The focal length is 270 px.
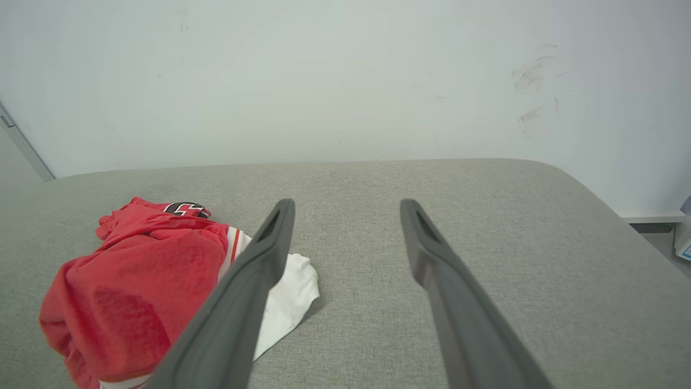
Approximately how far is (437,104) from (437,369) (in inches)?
21.08

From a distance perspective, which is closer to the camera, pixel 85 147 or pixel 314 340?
pixel 314 340

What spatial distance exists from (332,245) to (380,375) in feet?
0.449

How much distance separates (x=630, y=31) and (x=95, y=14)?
1130 mm

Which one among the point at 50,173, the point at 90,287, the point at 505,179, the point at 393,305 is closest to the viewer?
the point at 90,287

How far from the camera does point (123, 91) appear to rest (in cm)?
63.7

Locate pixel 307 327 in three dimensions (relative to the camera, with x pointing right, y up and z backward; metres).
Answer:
(-0.032, -0.119, -0.230)

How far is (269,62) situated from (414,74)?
0.316 meters

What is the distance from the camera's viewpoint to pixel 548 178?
0.410 meters

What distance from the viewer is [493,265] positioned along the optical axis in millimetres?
271

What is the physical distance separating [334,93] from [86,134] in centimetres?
72.0

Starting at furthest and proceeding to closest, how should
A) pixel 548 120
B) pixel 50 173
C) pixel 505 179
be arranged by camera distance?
pixel 50 173
pixel 548 120
pixel 505 179

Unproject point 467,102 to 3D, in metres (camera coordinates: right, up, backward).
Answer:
(0.275, 0.197, -0.586)

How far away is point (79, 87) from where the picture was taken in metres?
0.641

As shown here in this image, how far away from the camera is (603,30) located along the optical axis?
1.610ft

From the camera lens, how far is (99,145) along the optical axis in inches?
28.71

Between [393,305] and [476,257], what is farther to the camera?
[476,257]

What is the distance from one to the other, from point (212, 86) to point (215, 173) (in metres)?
0.254

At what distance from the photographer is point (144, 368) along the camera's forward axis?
176mm

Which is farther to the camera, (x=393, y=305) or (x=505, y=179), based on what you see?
(x=505, y=179)

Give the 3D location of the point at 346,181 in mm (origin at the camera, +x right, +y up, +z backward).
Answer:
(3, 15, -424)

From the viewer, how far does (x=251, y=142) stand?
679 mm

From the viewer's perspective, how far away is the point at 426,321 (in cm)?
22.7
